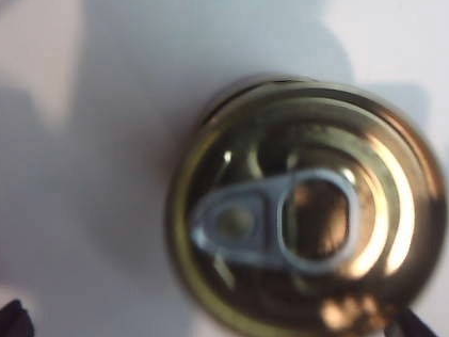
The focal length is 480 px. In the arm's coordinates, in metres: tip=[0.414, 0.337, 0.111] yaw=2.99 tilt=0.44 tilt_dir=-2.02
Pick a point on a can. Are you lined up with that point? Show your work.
Can: pixel (306, 215)
Where the gripper would land: (209, 320)
Error right in the image ≈ 0.018 m
Error up in the image ≈ 0.022 m
Image right, in the arm's axes = (cos(yaw), sin(yaw)) = (cos(2.99), sin(2.99)) = (-0.989, 0.151)
Image up, in the arm's axes = (-sin(yaw), cos(yaw)) = (-0.151, -0.989)
Move = error right · image right + error up · image up = 0.018 · (-0.989, 0.151) + 0.022 · (-0.151, -0.989) = (-0.021, -0.019) m
Goal = tip + move = (0.414, 0.337) + (-0.021, -0.019) = (0.393, 0.318) m
Length of the move = √((-0.021)² + (-0.019)²) = 0.028 m
Lined up (within 0.02 m)? 0.028 ≥ 0.02, so no
